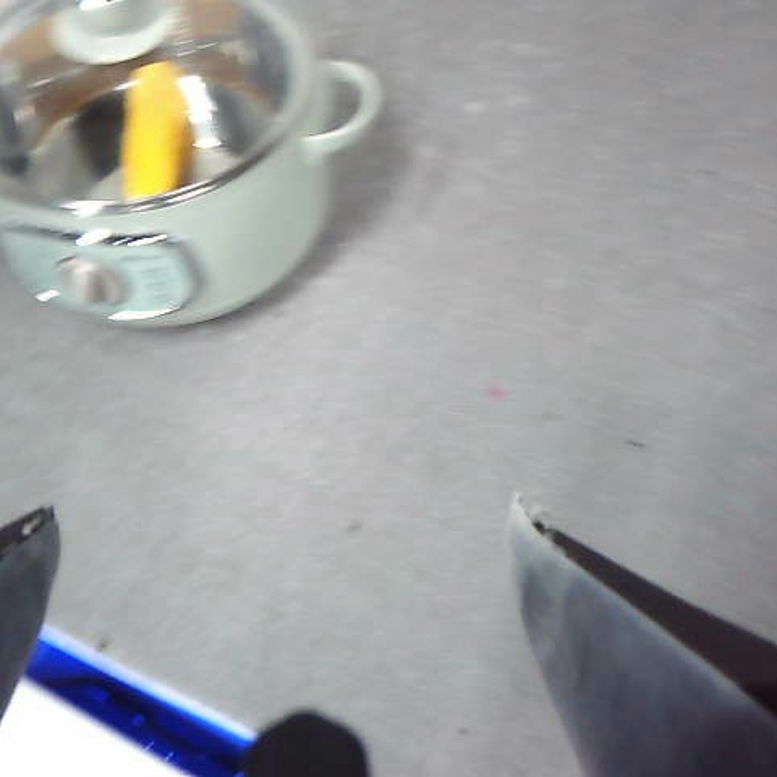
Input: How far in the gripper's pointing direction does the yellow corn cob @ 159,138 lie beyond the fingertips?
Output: 40.8cm
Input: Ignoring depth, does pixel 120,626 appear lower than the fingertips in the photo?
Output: Yes
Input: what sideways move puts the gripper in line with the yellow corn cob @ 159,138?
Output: Left by 9.2cm
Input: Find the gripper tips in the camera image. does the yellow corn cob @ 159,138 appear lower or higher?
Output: Higher
